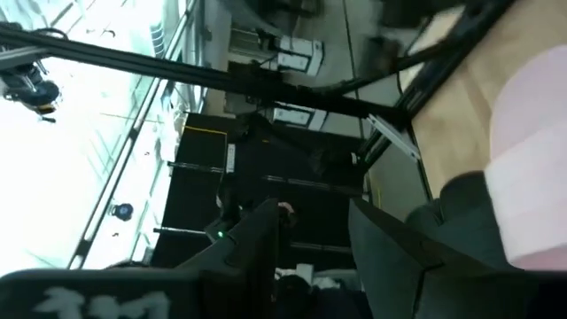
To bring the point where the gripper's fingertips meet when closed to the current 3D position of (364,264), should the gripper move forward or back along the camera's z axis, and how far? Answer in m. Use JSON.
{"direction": "back", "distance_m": 0.021}

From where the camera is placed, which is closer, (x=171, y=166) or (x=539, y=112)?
(x=539, y=112)

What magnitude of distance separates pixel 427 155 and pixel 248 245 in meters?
0.649

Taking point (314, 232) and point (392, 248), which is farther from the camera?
point (314, 232)

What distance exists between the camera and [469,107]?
531 millimetres

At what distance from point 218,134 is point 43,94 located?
5.141 feet

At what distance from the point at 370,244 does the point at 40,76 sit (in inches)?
128.08

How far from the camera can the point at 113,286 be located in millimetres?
35

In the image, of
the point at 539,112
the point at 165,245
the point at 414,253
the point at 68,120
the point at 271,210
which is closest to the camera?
the point at 414,253

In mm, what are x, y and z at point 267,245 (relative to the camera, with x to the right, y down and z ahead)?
(-5, 22, 76)

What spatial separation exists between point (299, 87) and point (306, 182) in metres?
2.057

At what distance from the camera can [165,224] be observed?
221.6 cm

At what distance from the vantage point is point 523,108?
0.209 metres

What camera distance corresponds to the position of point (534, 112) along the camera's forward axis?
0.201m

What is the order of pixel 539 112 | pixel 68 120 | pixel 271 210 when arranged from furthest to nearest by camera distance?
1. pixel 68 120
2. pixel 539 112
3. pixel 271 210

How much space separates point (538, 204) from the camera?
0.613 feet

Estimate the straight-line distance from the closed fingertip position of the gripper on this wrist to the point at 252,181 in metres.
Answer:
2.508

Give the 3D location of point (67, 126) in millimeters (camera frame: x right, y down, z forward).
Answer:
(-2294, -379, 3019)

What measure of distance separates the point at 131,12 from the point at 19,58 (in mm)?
4232

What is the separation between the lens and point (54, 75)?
2.839m

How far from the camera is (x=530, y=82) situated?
0.692 ft

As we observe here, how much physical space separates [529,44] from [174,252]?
2263 millimetres

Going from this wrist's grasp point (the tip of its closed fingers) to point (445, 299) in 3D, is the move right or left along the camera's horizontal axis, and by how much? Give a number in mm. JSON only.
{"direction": "right", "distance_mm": 19}

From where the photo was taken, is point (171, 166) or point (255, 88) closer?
point (255, 88)

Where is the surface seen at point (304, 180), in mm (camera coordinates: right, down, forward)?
(183, 170, 2684)

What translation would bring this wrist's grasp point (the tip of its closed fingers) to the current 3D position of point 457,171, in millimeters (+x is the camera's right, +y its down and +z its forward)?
(312, -1, 425)

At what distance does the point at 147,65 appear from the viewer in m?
0.612
